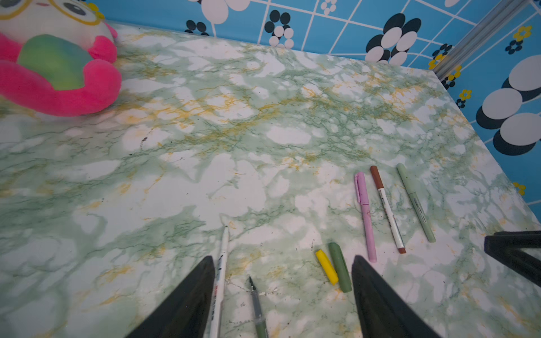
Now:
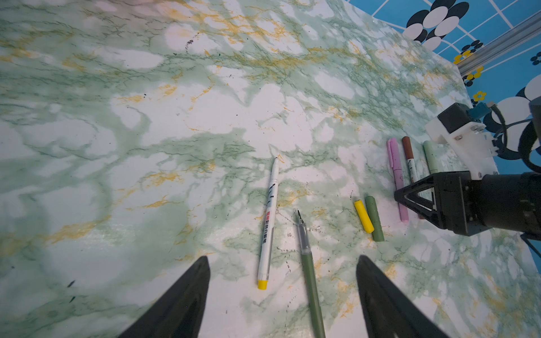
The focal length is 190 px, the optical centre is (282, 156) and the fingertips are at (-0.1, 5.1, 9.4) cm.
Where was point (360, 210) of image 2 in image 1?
[322, 260]
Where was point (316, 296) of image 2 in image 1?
out of view
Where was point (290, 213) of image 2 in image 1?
[243, 280]
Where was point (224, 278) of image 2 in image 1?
out of view
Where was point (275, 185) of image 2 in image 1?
[224, 256]
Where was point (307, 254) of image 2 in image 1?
[260, 324]
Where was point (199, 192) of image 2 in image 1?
[149, 279]
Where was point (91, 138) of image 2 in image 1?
[55, 251]
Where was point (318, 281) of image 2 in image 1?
out of view
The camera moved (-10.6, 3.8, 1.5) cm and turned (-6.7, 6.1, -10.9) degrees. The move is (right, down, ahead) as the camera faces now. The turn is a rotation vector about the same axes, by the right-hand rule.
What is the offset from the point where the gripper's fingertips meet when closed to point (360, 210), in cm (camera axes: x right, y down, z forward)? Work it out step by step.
Match in image 1: (322, 260)
Lens distortion: small
Corrected for the turn = (322, 260) rotated by (6.7, -6.1, 10.9) degrees = (283, 235)
Parallax in x = 283 − 360 = -77 px
Pixels from centre = 283 − 282 = 1 px
Depth = (focal length × move right − pixels from centre × move ahead) ÷ parallax = (190 × (-10.6) − 1 × 1.5) ÷ (-77) = (-2014 − 1.5) ÷ (-77) = -2015.5 ÷ (-77) = 26.2 cm
Right of the camera ≈ 10.8 cm
Down from the camera ≈ 6.9 cm
From the fingertips = (right, down, depth) − fingertips = (10.8, 6.9, 26.2) − (-0.1, 5.1, 9.4) = (10.9, 1.8, 16.8) cm
If I closed now, would that point be between the fingertips? no
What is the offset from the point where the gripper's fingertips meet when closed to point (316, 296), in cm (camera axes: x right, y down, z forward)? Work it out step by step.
Match in image 1: out of view, so can't triangulate
Depth ≈ 19.9 cm
Right of the camera ≈ 3.6 cm
Down from the camera ≈ 13.8 cm
From the fingertips = (right, down, depth) − fingertips = (3.6, 13.8, 19.9) − (-0.1, 5.1, 9.4) = (3.7, 8.7, 10.5) cm
If I closed now, would that point be between the fingertips? no
